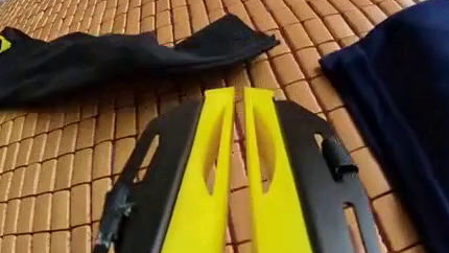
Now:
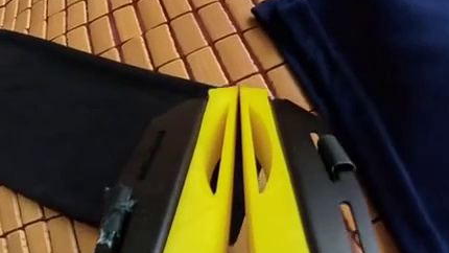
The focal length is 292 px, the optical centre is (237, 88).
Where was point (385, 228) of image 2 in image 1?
[425, 252]
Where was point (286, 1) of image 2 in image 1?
[348, 54]
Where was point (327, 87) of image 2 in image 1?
[380, 127]
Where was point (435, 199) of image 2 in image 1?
out of view
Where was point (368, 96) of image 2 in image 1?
[415, 135]
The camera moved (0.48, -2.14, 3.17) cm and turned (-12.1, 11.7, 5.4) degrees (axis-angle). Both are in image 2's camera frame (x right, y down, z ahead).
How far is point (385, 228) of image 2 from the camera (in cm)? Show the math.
Same point in image 1: (425, 252)
Lens distortion: too large to triangulate
Depth by eye ~ 13.8 cm
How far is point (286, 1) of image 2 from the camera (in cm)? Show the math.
Same point in image 1: (348, 54)
Lens distortion: too large to triangulate
Depth by eye ~ 19.3 cm
